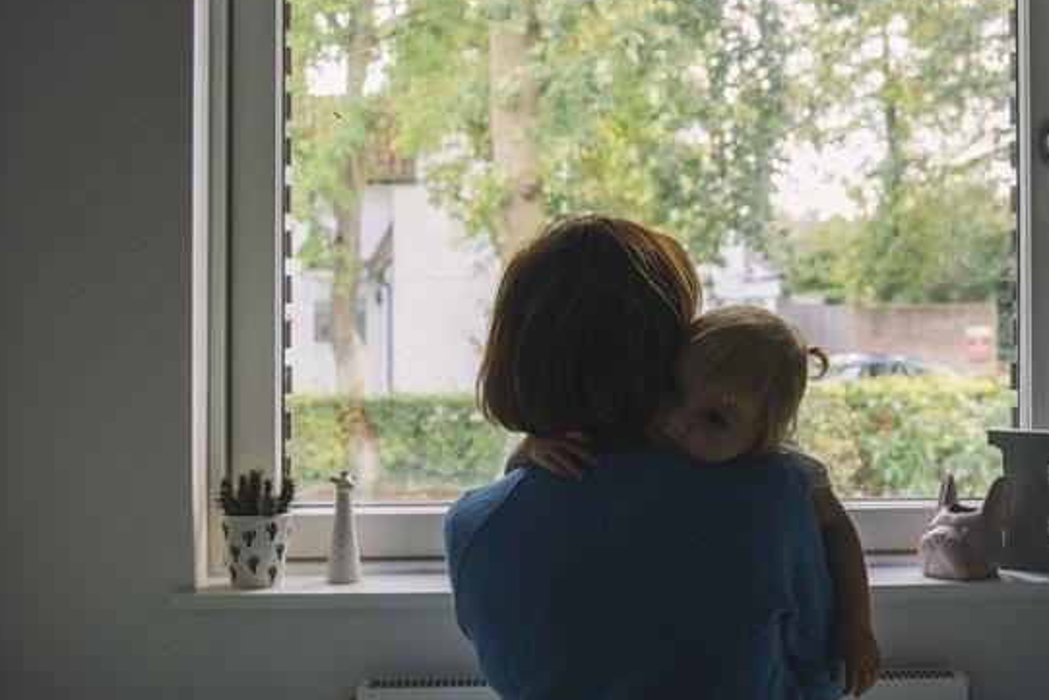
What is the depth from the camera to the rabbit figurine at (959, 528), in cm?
250.4
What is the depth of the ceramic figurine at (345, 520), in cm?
247.7
